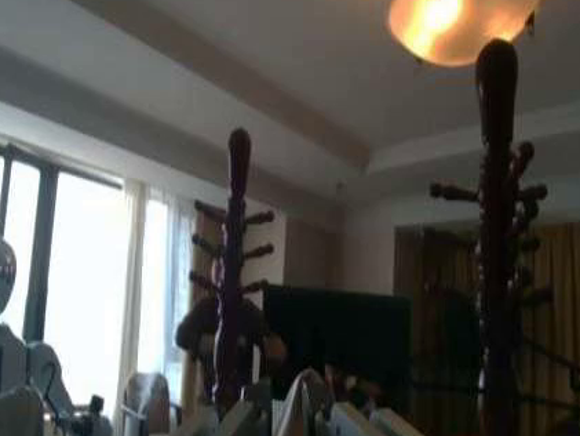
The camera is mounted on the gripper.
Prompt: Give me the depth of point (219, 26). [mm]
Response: 2806 millimeters

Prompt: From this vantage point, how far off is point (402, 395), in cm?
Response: 480.1 centimeters

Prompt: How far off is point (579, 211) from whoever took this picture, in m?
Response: 4.492 meters

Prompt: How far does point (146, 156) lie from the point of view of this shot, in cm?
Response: 375.7 centimeters

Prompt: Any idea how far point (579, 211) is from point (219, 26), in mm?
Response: 3748 millimeters

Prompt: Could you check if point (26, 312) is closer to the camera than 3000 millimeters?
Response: No

